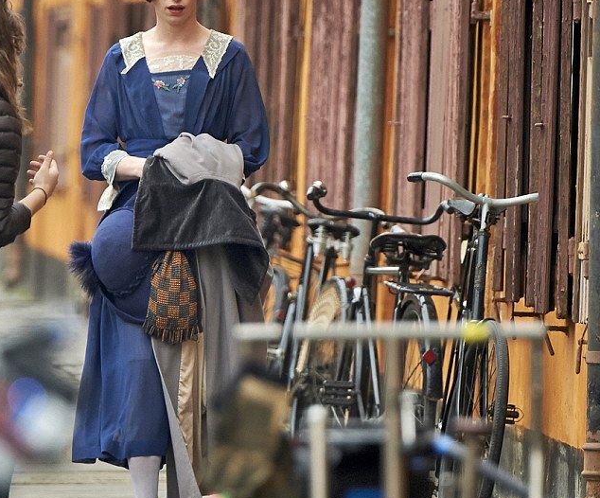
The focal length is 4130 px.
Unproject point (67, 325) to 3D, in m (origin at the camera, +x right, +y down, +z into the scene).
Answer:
(-0.44, 0.14, 7.74)

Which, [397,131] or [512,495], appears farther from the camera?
[397,131]

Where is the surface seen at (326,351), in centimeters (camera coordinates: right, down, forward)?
(12, 47, 1889)

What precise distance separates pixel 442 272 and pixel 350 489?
10.1m

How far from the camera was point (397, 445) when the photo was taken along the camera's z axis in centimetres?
707

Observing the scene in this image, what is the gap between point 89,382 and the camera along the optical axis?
1461cm

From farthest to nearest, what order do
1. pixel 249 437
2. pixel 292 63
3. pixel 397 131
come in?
pixel 292 63 → pixel 397 131 → pixel 249 437

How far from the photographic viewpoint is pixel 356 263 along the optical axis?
66.3 ft

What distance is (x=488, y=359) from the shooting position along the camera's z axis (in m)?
14.7

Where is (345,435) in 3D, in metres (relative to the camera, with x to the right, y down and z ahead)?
(0.09, 0.35, 7.71)

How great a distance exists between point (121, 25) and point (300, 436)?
28450 mm

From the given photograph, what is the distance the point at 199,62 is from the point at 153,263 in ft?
2.43

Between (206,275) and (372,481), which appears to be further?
(206,275)

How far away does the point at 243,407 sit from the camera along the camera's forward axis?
751 cm

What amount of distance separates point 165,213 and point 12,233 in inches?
79.7

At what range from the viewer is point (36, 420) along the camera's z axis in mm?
7281

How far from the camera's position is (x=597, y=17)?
44.9ft

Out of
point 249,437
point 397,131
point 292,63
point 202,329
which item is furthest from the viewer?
point 292,63

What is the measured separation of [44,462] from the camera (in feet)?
23.9

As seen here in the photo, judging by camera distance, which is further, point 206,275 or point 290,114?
point 290,114

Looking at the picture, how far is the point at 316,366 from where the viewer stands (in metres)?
18.9

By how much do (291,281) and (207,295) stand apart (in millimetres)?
10926

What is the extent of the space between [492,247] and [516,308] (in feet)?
1.05
